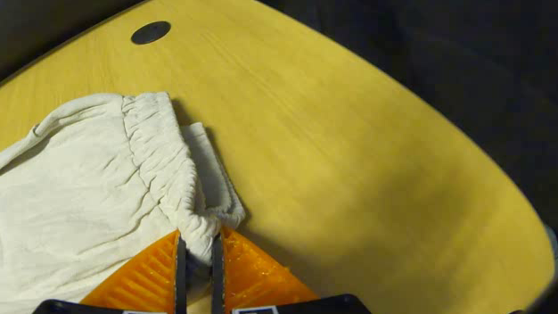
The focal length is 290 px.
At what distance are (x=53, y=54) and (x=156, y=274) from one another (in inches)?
16.52

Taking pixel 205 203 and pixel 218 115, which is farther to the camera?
pixel 218 115

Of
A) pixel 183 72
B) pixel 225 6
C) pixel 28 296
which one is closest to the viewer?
pixel 28 296

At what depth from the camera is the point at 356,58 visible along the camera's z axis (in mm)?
241

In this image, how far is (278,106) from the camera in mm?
213

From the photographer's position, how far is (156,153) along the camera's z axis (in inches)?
6.51

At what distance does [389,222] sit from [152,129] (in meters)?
0.163

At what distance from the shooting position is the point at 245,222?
0.529 feet

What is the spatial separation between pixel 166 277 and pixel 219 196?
0.071 meters

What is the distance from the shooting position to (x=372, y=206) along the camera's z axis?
16.3 cm

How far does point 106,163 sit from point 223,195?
8.8 centimetres

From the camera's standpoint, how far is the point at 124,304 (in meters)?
0.074

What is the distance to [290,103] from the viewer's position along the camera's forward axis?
0.701ft

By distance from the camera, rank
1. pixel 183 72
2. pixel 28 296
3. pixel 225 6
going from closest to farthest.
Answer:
pixel 28 296
pixel 183 72
pixel 225 6

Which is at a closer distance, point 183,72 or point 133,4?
point 183,72

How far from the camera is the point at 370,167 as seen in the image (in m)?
0.178

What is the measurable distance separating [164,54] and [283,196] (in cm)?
21.8

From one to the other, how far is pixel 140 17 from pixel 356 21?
425 millimetres

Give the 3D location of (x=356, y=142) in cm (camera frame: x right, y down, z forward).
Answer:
(5.3, -0.9, 19.0)

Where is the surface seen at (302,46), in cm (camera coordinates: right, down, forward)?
(2.8, -11.7, 25.6)

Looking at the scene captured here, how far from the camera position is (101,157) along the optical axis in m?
0.173

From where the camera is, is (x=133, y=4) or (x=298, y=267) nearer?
(x=298, y=267)

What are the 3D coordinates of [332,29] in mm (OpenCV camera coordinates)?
(132, -296, 552)
